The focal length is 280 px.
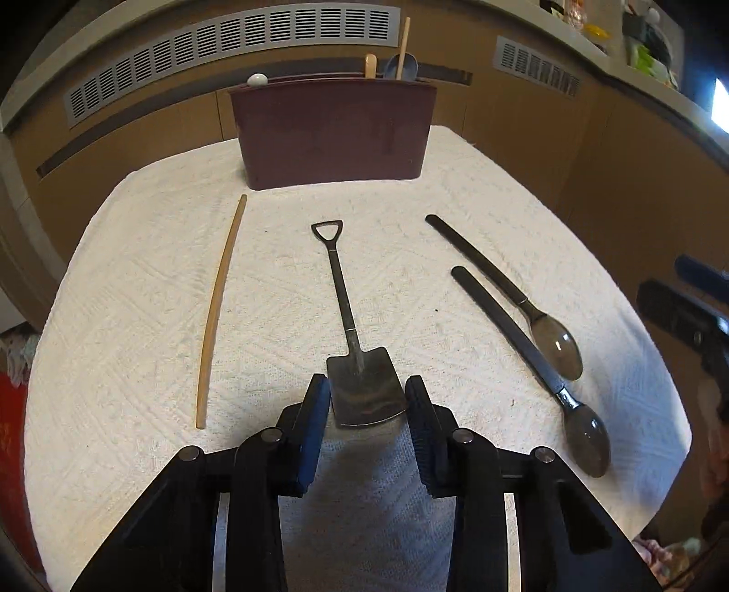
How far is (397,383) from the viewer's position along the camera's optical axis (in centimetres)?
13.2

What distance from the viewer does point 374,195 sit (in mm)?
240

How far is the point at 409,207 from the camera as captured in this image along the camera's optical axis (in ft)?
0.757

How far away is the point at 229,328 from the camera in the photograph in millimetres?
148

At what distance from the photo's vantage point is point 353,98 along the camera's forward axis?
0.618 feet

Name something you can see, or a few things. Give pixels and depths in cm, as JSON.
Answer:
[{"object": "maroon bin", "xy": [333, 132], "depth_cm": 21.3}, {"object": "white towel", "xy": [137, 319], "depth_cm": 14.6}]

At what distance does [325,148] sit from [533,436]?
268mm

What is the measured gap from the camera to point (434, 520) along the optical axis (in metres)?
0.093

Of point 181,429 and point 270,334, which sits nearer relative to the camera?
point 181,429

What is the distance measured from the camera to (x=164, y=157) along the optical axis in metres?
0.341

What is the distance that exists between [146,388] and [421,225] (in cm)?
22.6

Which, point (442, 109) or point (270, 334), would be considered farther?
point (442, 109)

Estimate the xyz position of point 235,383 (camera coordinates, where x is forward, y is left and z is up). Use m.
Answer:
(0.128, 0.066, -0.039)

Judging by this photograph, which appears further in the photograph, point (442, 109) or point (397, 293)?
point (442, 109)

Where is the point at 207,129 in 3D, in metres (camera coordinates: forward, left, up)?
(0.337, 0.261, 0.294)

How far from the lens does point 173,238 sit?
0.643 feet

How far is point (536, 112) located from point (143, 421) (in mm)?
777

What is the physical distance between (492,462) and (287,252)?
0.174 m
